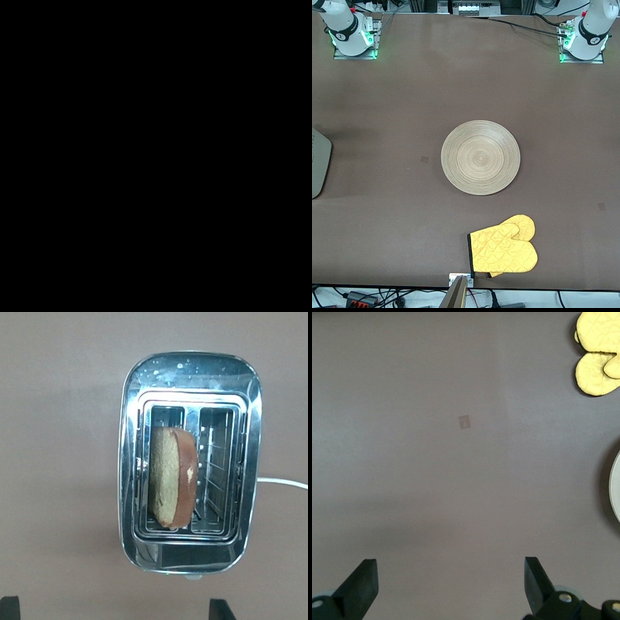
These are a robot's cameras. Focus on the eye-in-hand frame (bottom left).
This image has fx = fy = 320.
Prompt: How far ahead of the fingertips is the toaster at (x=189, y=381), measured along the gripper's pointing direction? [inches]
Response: 7.4 inches.

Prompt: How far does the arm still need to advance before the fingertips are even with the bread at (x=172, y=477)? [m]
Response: About 0.162 metres.

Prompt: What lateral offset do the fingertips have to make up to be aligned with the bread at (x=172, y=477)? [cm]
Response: Looks like 4.6 centimetres right.

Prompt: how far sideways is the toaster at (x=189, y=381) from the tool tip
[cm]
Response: Probably 6.5 centimetres right.

